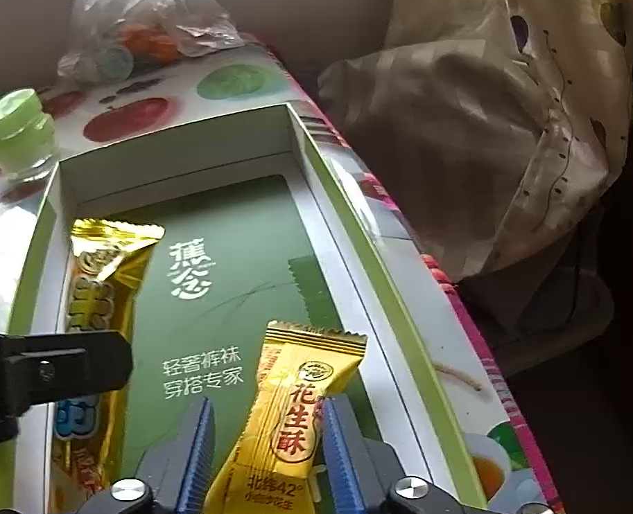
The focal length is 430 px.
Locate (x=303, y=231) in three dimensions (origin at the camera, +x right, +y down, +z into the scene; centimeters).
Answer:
(-0.6, -1.3, 21.3)

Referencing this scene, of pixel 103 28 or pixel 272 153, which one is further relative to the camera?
pixel 103 28

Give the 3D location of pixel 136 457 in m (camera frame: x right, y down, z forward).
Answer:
(-0.064, 0.073, 0.133)

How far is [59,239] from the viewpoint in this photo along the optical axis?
0.202m

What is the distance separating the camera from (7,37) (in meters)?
0.432

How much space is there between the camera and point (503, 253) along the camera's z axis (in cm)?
46.3

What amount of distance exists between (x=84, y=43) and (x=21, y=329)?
41.1cm

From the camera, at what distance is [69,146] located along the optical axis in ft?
1.045

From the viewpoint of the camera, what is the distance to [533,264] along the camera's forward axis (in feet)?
1.680

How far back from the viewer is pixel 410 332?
0.441ft

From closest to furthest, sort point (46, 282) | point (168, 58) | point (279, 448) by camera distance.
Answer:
point (279, 448), point (46, 282), point (168, 58)

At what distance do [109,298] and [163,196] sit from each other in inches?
5.01

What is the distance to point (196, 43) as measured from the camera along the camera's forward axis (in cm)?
39.4

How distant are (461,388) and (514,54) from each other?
0.473 metres

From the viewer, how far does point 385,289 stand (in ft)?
0.494

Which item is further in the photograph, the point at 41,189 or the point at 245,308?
the point at 41,189

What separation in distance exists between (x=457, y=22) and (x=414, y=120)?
0.193 m

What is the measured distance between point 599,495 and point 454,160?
1.941 ft

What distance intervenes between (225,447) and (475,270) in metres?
0.406

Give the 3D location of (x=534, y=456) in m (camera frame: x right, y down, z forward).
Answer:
(0.085, 0.072, 0.133)

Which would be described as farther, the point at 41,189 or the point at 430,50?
the point at 430,50

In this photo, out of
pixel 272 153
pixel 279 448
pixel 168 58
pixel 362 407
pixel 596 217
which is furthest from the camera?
pixel 596 217

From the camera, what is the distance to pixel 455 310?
180mm
